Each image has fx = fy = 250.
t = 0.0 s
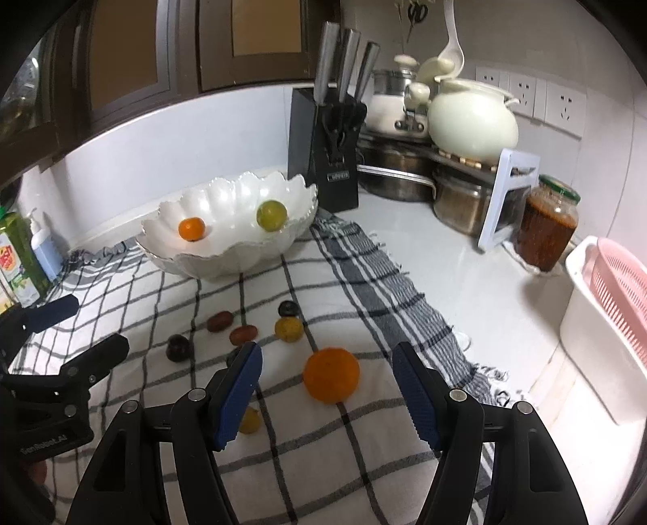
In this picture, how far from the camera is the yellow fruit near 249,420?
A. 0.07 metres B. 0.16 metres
B.
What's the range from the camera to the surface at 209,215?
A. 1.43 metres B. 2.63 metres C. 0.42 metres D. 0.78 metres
C.
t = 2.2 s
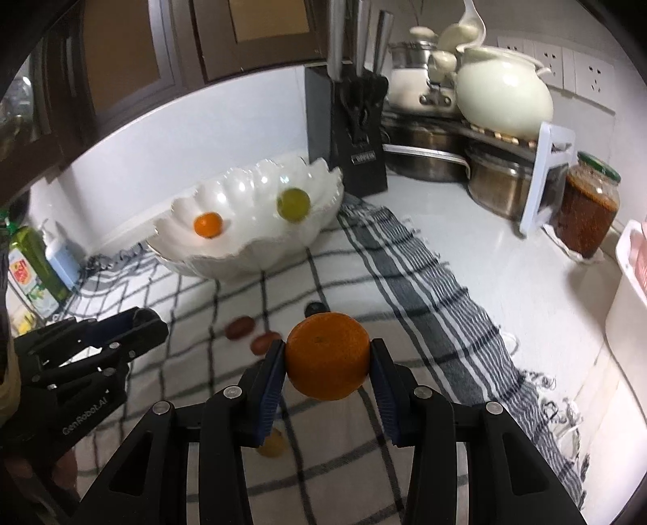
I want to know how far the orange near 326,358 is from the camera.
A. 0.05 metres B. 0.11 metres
B.
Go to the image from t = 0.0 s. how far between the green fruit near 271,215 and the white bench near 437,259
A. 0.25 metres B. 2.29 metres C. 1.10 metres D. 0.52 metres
A.
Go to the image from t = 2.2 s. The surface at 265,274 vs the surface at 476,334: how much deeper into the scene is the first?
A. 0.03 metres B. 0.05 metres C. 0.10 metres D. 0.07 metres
C.
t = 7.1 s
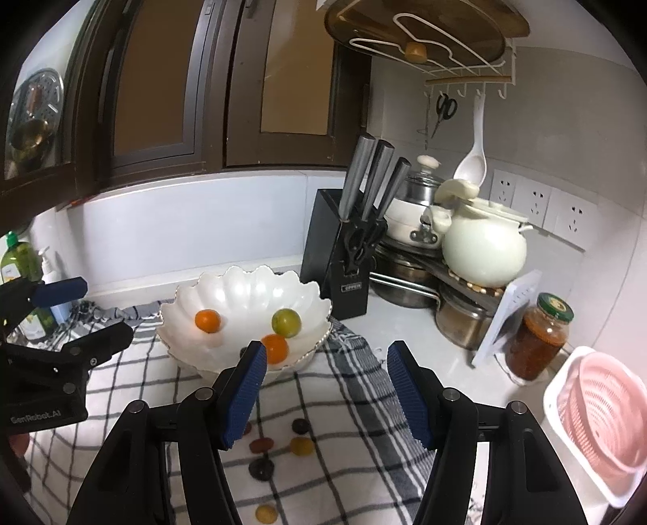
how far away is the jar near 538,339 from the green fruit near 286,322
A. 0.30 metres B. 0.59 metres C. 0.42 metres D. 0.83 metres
C.
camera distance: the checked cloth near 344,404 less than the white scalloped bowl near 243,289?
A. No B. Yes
B.
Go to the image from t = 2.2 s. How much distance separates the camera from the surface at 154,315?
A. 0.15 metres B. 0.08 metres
A.
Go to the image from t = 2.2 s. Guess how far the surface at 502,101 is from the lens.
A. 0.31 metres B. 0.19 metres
B.
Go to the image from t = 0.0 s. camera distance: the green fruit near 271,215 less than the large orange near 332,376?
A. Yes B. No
B.
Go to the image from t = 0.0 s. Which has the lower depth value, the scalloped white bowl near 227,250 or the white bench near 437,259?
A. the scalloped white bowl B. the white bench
A.
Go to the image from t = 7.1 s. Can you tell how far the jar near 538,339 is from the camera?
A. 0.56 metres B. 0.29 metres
B.
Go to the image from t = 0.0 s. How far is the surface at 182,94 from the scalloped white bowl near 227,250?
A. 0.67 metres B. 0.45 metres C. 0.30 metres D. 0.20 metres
B.
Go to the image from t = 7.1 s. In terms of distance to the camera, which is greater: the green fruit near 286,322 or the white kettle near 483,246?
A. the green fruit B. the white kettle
A.
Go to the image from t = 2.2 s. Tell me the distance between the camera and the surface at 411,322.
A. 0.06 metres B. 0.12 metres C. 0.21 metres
C.
